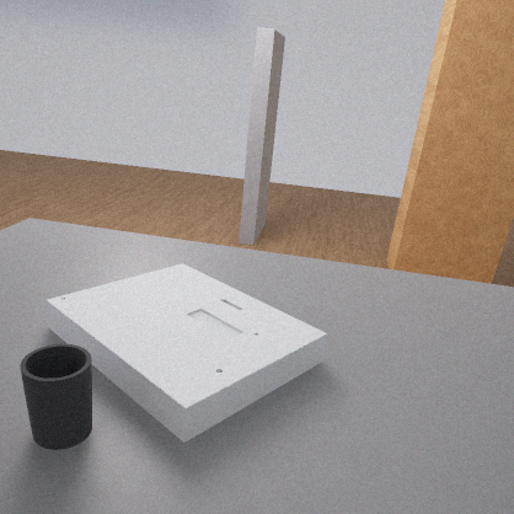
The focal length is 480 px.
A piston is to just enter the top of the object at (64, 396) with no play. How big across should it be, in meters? 0.038
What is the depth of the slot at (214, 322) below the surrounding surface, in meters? 0.003
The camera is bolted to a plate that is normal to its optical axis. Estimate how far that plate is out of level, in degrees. 70
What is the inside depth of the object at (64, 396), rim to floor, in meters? 0.050
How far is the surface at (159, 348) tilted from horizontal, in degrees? 0
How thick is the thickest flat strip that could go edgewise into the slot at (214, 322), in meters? 0.019
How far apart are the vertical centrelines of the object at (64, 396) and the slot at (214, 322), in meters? 0.156
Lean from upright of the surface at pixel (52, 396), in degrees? 2
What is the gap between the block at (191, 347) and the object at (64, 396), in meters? 0.036
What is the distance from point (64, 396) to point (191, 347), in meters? 0.119
